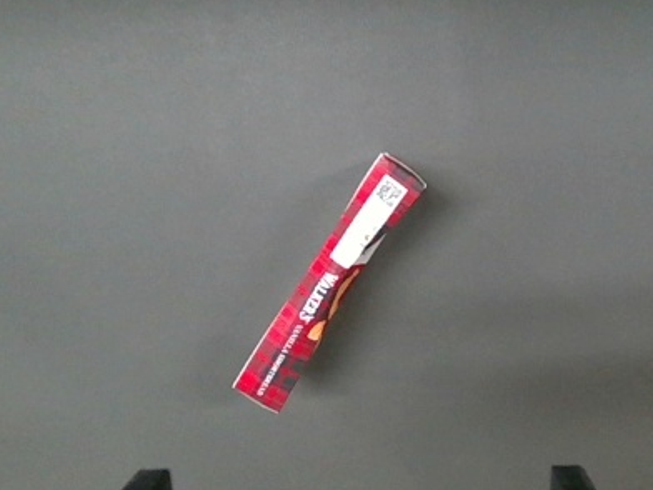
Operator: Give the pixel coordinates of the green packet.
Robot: I can't see the green packet here.
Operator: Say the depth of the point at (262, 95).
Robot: 0.554 m
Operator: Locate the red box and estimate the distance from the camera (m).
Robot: (332, 284), 0.497 m
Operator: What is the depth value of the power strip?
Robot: I can't find the power strip in this picture.
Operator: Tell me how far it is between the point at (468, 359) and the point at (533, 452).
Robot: 0.113 m
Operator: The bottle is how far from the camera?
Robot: This photo doesn't show any bottle.
